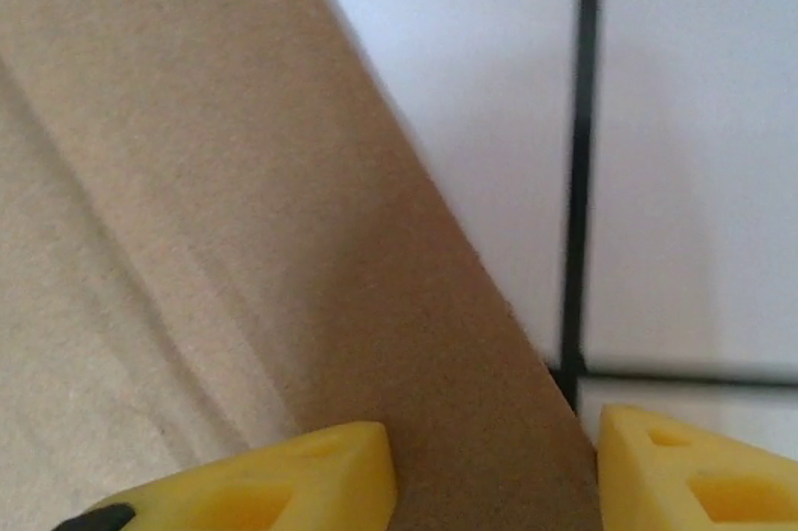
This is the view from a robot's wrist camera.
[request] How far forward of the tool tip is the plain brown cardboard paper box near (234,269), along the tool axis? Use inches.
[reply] 0.5 inches.
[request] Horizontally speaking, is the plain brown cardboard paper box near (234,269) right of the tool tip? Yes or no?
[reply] No.
